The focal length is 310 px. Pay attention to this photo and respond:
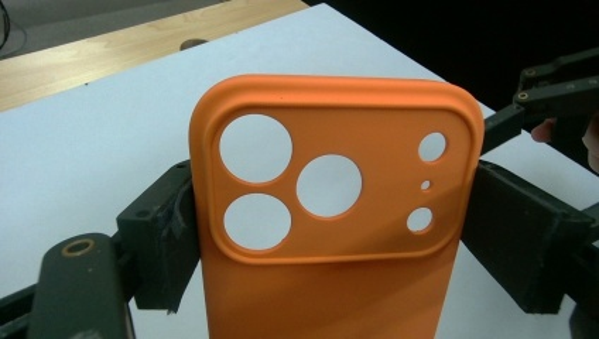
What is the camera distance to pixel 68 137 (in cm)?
27.3

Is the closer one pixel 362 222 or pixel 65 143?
pixel 362 222

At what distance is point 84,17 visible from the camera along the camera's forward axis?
144.4cm

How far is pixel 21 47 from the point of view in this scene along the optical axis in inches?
49.30

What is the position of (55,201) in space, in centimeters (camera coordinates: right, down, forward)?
(-19.1, 2.5, 23.9)

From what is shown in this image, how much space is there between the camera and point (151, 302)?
0.232 ft

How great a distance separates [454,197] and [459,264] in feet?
0.795

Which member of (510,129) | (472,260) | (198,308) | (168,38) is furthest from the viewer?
(168,38)

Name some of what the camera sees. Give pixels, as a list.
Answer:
- case (332, 212)

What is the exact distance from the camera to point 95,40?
0.385m

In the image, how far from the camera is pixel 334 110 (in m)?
0.069

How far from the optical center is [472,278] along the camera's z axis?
0.276 m

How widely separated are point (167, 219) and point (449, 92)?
71mm

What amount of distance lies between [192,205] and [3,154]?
0.277 m

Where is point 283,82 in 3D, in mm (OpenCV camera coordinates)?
(-3, -18, 65)

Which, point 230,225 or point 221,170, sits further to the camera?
point 230,225

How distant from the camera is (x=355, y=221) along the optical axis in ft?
0.254

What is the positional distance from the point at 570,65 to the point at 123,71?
1.283ft
